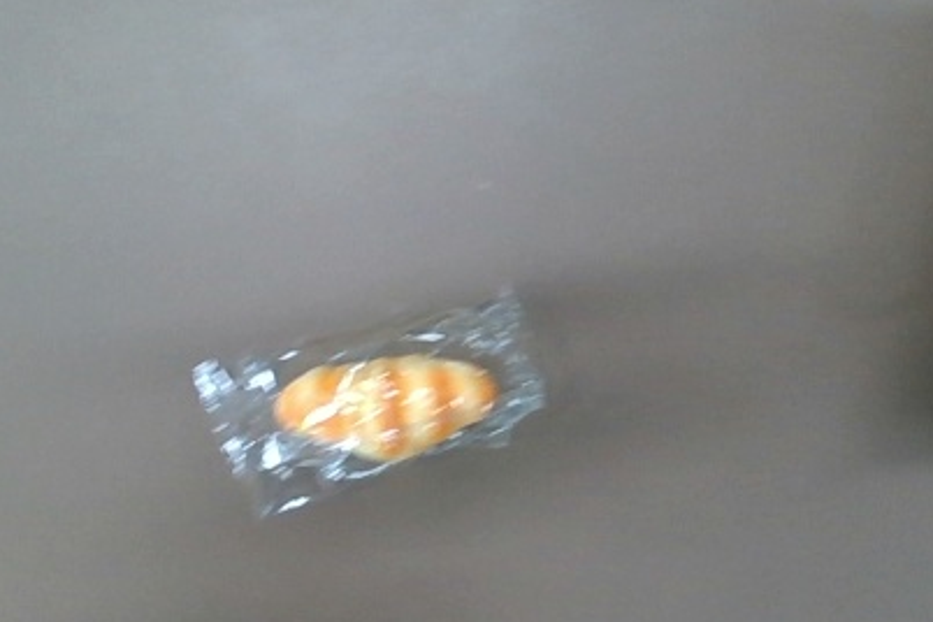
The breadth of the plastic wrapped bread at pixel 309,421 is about 84 millimeters.
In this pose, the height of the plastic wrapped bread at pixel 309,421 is 30 millimeters.
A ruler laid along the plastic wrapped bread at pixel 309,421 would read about 203 millimeters.
